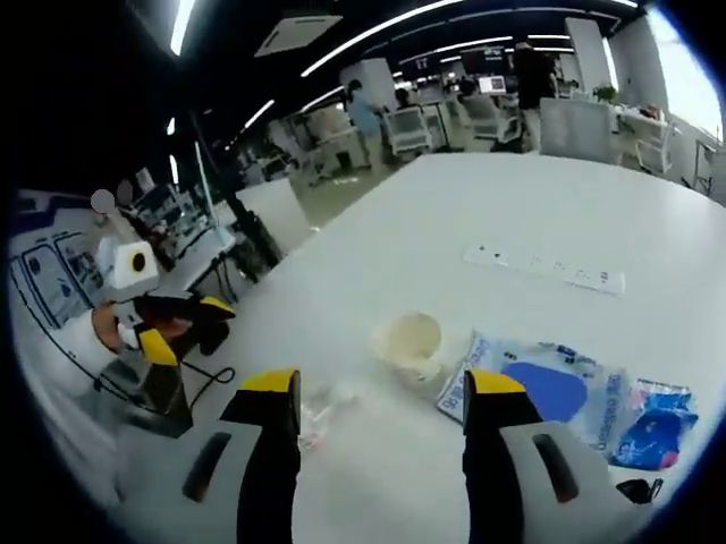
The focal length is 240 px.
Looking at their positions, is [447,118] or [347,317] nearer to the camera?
[347,317]

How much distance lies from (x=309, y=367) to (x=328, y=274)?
22.2 centimetres

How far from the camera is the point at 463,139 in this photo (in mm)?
3071

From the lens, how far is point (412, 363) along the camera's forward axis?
20.7cm

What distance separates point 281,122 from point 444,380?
18.343 feet

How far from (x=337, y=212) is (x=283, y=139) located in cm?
299.5

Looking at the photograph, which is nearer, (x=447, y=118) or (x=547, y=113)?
(x=547, y=113)

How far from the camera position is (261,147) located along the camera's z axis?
430.3cm

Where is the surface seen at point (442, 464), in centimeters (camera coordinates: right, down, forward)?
(6.8, 20.5, 17.4)

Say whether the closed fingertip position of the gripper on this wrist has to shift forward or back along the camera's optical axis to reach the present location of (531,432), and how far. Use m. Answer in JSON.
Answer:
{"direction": "back", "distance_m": 0.080}

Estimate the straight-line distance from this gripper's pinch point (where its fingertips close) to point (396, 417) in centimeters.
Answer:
16.3

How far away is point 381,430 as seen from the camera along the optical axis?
227 millimetres

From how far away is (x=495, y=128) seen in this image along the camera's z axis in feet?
6.76

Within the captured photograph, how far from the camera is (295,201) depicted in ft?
6.48

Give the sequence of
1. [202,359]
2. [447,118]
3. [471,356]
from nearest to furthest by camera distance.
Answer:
[471,356] → [202,359] → [447,118]

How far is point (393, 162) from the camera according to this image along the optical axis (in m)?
3.31

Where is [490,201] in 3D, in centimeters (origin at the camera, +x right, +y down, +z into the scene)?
(27.3, -15.0, 51.7)

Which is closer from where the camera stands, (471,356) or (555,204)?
(471,356)

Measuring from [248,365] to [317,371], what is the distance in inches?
6.19

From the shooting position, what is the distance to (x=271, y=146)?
14.428 ft

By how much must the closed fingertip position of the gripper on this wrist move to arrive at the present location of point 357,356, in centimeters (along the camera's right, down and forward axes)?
(-3.8, 7.7, 19.5)

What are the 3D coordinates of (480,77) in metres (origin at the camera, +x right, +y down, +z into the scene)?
(1.345, -2.419, 2.193)

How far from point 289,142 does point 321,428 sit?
545.7cm

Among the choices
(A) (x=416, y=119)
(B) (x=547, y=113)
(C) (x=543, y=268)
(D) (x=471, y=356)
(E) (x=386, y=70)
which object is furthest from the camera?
(E) (x=386, y=70)

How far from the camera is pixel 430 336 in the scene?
22.2 centimetres

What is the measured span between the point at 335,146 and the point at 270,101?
1.92 meters

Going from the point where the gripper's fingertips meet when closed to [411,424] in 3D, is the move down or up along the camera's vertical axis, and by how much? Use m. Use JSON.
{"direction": "down", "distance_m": 0.125}
